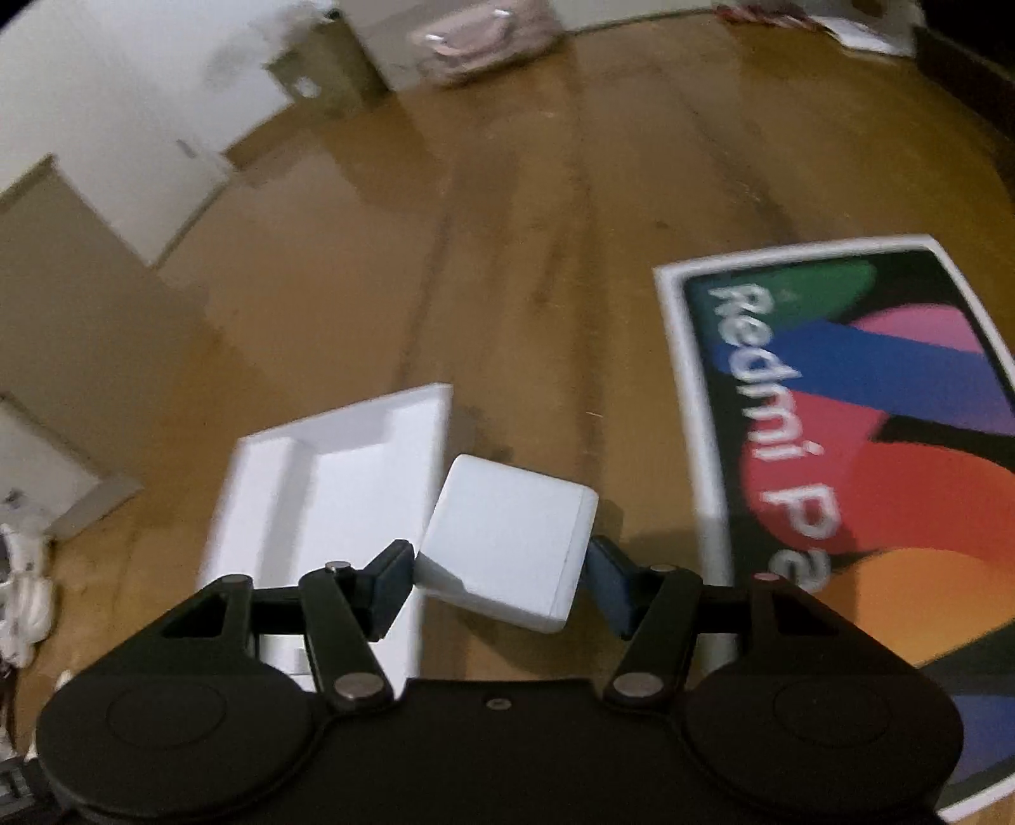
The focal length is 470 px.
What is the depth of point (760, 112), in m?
0.339
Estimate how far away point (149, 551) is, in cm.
35.5
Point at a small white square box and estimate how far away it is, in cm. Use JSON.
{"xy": [510, 545], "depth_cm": 13.4}
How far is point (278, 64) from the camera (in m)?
0.765
